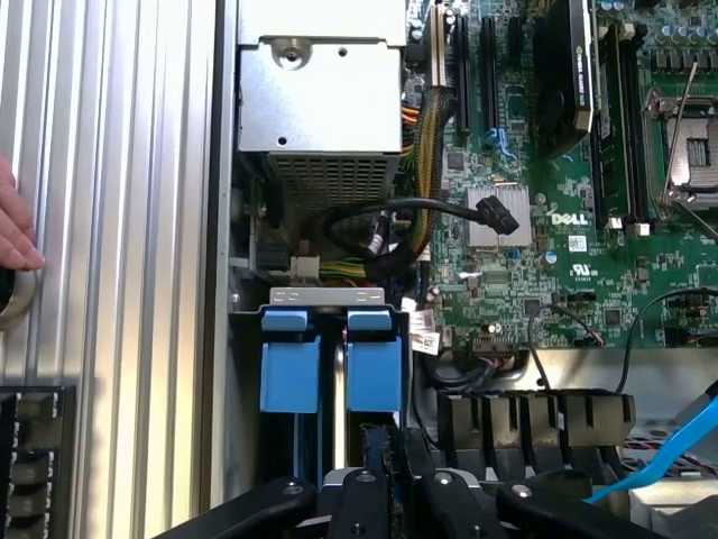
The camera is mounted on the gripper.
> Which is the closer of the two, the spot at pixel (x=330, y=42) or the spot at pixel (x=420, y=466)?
the spot at pixel (x=420, y=466)
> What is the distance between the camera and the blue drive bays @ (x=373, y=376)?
~170 millimeters
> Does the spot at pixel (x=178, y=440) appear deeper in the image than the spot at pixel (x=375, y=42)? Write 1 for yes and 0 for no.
1
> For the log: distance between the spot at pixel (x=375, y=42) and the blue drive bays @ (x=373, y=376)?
~131 millimeters
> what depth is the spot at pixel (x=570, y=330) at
~314 millimeters
